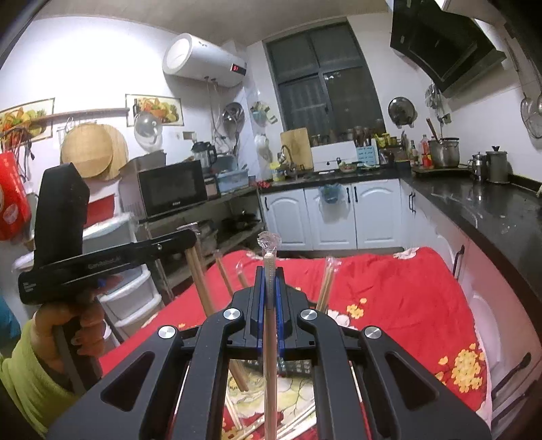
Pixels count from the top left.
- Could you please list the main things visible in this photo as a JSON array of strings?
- ["black gripper", "person's hand", "red floral tablecloth", "utensil holder", "wooden utensils", "microwave", "water heater", "range hood", "white cabinets", "dark countertop", "window", "cutting boards", "metal pots"]
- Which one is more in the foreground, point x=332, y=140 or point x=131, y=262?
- Point x=131, y=262.
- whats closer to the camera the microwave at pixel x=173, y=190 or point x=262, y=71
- The microwave at pixel x=173, y=190.
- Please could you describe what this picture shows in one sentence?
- A hand-held black gripper is in a home kitchen, in front of a table with a red floral cloth and a holder of utensils, with white cabinets and a dark countertop behind.
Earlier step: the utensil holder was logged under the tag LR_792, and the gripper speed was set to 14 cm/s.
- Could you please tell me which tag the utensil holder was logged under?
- Tag LR_792
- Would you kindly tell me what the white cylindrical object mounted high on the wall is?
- It is a water heater.
